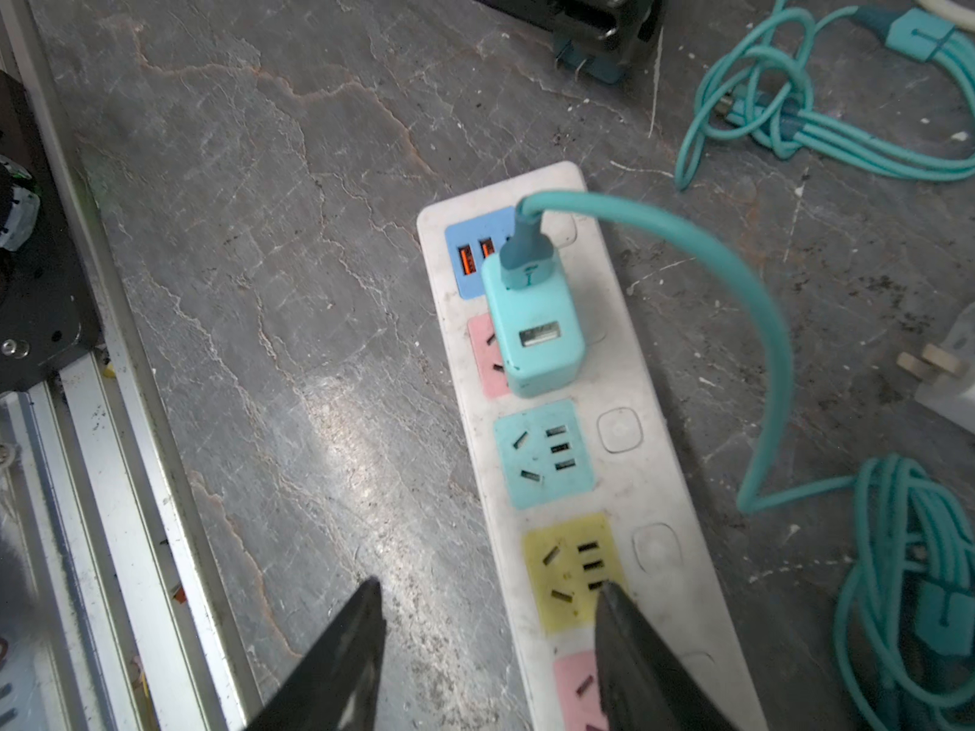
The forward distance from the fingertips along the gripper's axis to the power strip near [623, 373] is 83mm.
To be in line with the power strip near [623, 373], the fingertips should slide 55mm right.
